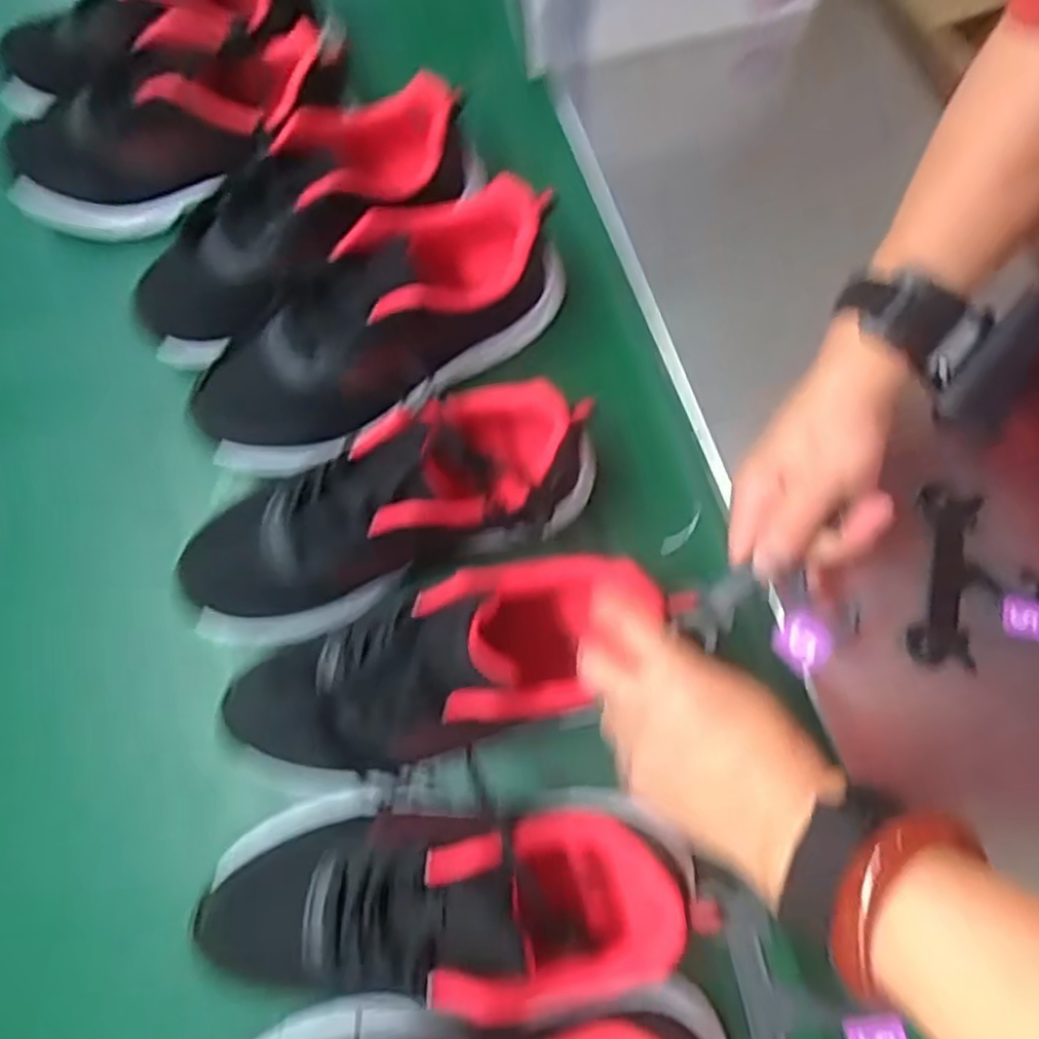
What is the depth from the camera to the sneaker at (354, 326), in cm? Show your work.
Edges: (201, 432), (549, 238)
Physical size across the view ≈ 25.0 cm
Size in pixels = √((549 - 201)² + (432 - 238)²) = 398 px
Focal length ≈ 730 px
Depth = focal length · physical size / size in pixels = 730 · 25.0 / 398 = 45.9 cm
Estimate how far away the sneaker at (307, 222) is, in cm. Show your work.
Edges: (135, 317), (461, 101)
Physical size across the view ≈ 25.8 cm
Size in pixels = √((461 - 135)² + (317 - 101)²) = 391 px
Depth = focal length · physical size / size in pixels = 730 · 25.8 / 391 = 48.2 cm
